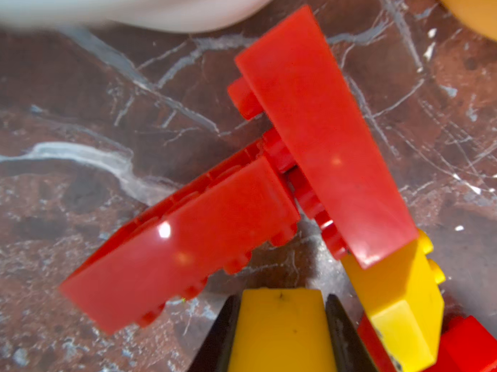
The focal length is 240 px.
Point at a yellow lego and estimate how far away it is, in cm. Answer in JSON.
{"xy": [283, 355], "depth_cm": 6.8}
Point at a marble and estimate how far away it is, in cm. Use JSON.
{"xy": [86, 118], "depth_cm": 8.2}
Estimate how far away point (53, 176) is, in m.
0.086
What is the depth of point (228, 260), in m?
0.065
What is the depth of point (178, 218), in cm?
6.1
